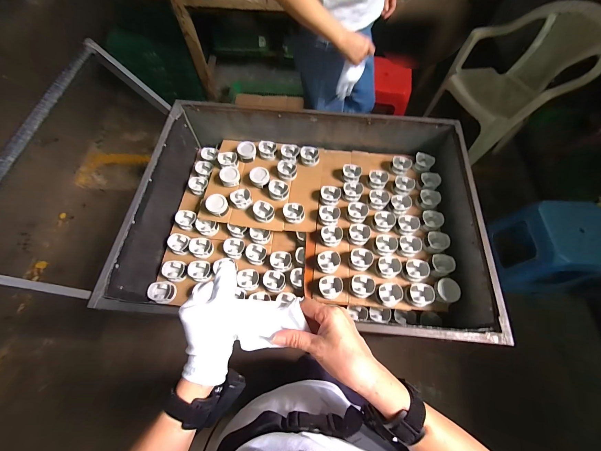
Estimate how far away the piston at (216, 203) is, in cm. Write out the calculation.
Edge pixels: (204, 204), (228, 204)
Real span ≈ 9.1 cm
Span in pixels = 228 − 204 = 24 px
Focal length ≈ 260 px
Depth = focal length × real span ÷ span in pixels = 260 × 9.1 ÷ 24 = 98.6 cm
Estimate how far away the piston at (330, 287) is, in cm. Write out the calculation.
Edge pixels: (318, 286), (343, 286)
Real span ≈ 8.5 cm
Span in pixels = 343 − 318 = 25 px
Depth = focal length × real span ÷ span in pixels = 260 × 8.5 ÷ 25 = 88.4 cm
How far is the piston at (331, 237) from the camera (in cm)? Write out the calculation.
Edge pixels: (319, 233), (343, 233)
Real span ≈ 8.6 cm
Span in pixels = 343 − 319 = 24 px
Depth = focal length × real span ÷ span in pixels = 260 × 8.6 ÷ 24 = 93.2 cm
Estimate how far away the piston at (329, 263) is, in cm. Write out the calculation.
Edge pixels: (316, 260), (340, 260)
Real span ≈ 8.6 cm
Span in pixels = 340 − 316 = 24 px
Depth = focal length × real span ÷ span in pixels = 260 × 8.6 ÷ 24 = 93.2 cm
